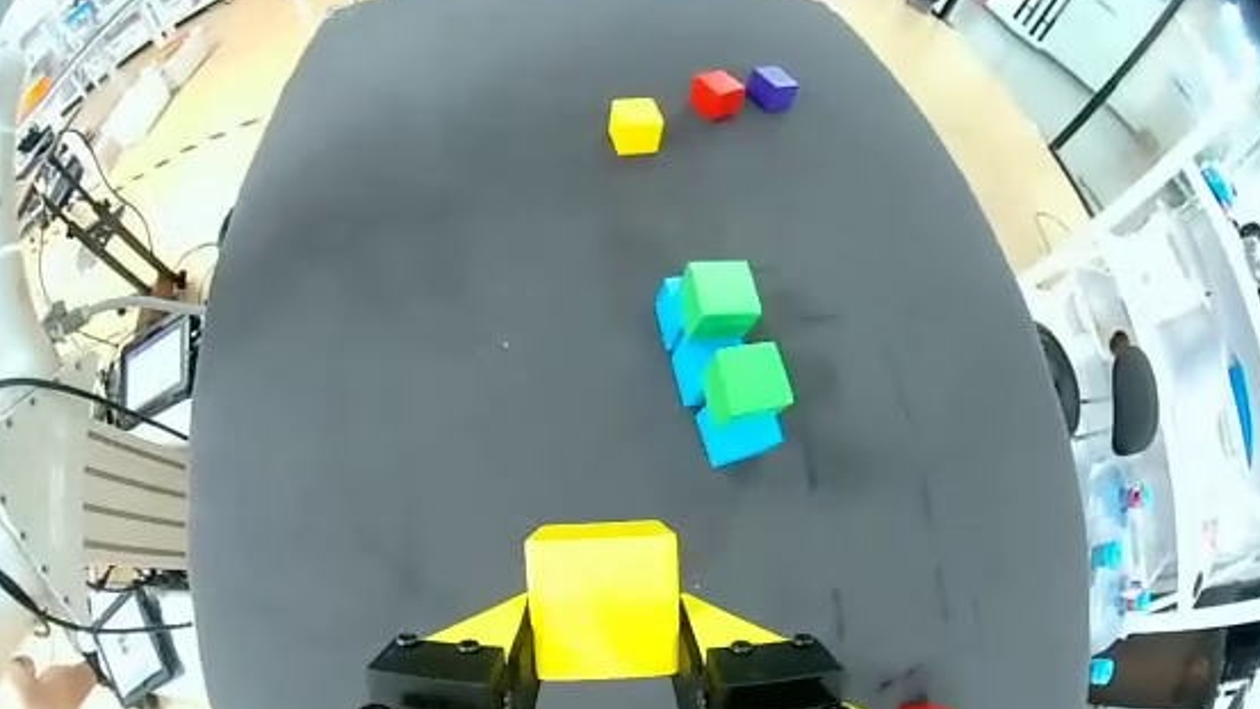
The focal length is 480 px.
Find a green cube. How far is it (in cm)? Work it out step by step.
Pixel: (748, 384)
Endpoints: (737, 348), (753, 414)
Size in the image = √((753 - 737)² + (414 - 348)²) = 68 px
Physical size ≈ 2.9 cm
Depth = focal length · physical size / size in the image = 480 · 2.9 / 68 = 20.5 cm
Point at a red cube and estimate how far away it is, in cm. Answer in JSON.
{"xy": [716, 94], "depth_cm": 29.7}
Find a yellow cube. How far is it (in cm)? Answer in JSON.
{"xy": [636, 121], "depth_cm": 27.4}
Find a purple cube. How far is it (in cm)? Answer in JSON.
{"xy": [773, 87], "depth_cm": 31.0}
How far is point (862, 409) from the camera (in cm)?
26.8
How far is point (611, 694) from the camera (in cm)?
21.4
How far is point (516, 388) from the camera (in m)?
0.249
